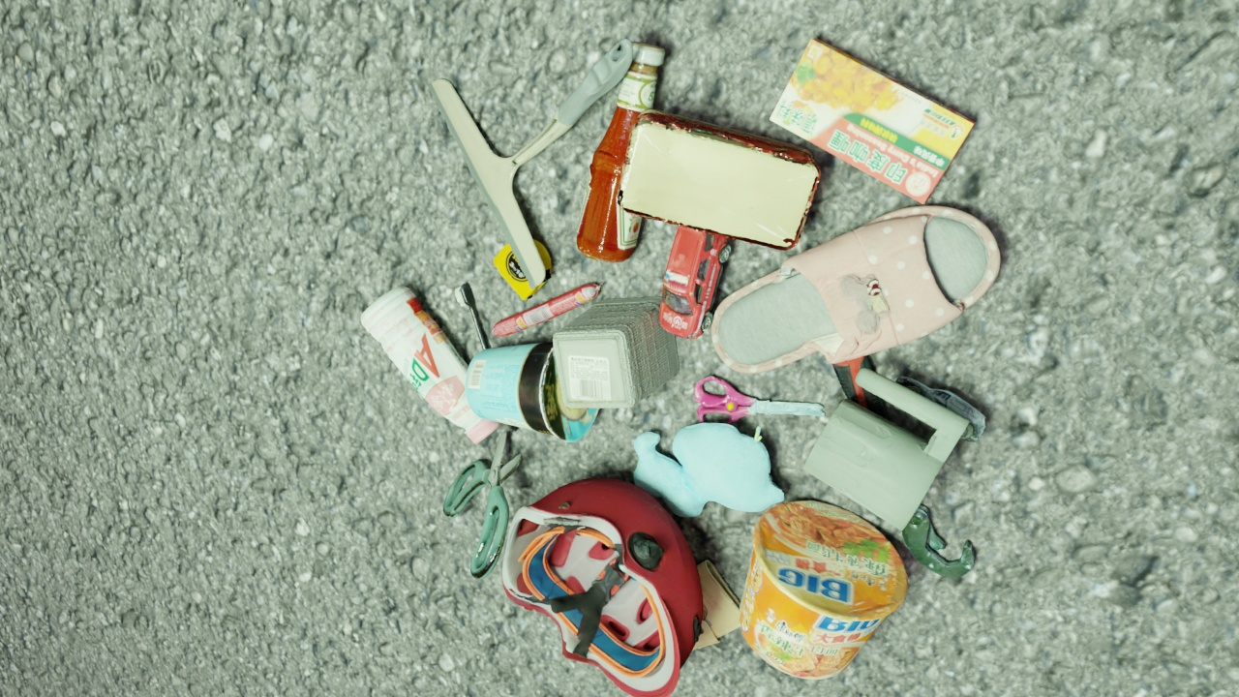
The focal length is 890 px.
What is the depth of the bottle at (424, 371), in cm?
102.1
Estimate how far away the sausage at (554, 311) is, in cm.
96.4
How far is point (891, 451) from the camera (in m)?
0.76
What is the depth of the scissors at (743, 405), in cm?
90.1
